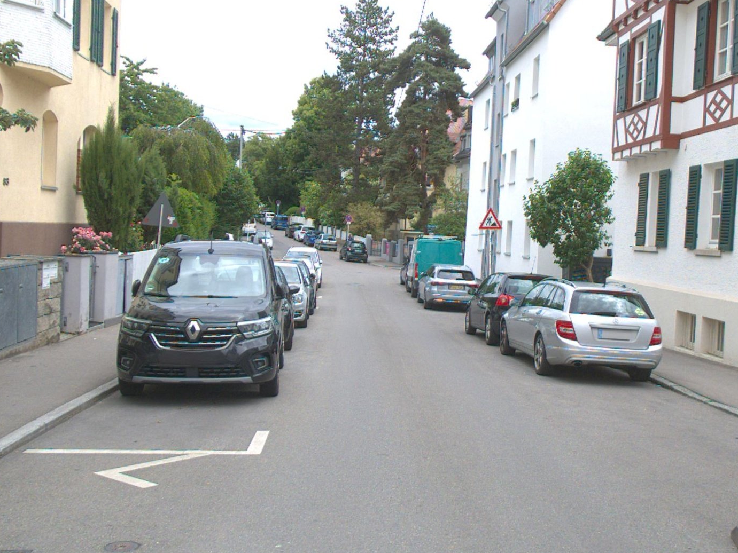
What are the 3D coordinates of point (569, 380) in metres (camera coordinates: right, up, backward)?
(2.98, -1.48, -12.72)

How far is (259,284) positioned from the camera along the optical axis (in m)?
12.7

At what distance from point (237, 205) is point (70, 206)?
1855 centimetres

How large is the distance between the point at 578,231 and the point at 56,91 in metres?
14.9

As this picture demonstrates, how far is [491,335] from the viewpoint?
17766mm

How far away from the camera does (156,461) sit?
270 inches

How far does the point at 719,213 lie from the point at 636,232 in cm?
428

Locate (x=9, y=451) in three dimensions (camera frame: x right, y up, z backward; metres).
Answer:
(-2.82, -1.31, -6.90)

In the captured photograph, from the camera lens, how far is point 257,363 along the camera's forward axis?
9.43m

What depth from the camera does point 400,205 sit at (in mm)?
63324

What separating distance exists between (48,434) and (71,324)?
7.61m

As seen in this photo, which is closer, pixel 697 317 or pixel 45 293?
pixel 45 293

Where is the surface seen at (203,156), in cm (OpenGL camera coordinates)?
(-646, 446, -3388)

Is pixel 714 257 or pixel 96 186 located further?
pixel 96 186

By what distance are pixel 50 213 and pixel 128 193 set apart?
194cm

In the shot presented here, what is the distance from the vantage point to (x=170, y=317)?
9.30 m

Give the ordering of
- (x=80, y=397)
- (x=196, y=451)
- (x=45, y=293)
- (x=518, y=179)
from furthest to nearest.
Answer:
(x=518, y=179), (x=45, y=293), (x=80, y=397), (x=196, y=451)

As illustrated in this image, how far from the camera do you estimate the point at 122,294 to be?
1792 cm

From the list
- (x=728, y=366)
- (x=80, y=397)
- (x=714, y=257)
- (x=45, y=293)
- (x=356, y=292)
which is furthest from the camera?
(x=356, y=292)

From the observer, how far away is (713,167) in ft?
54.0

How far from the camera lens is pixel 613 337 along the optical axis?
40.8ft

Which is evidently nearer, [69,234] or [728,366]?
[728,366]

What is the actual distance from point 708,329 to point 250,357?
10.1 m
